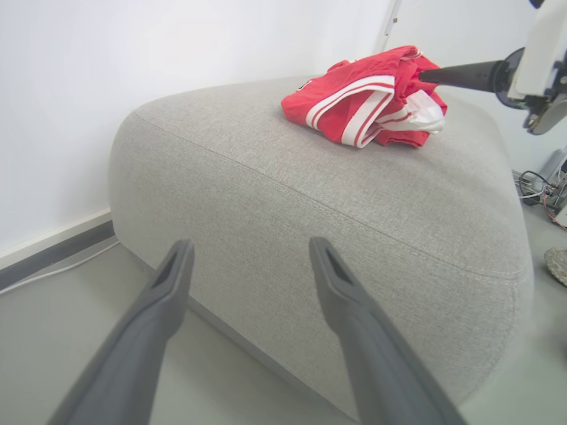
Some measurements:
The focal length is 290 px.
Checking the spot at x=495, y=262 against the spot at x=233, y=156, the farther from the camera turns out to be the spot at x=233, y=156.
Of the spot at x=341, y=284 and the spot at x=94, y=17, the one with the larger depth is the spot at x=94, y=17.
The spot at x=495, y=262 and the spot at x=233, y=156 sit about 27.4 cm from each other.
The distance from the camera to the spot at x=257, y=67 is 83.6 cm.
